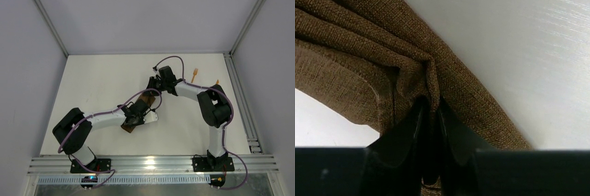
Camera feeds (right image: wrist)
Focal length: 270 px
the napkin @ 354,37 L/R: Left.
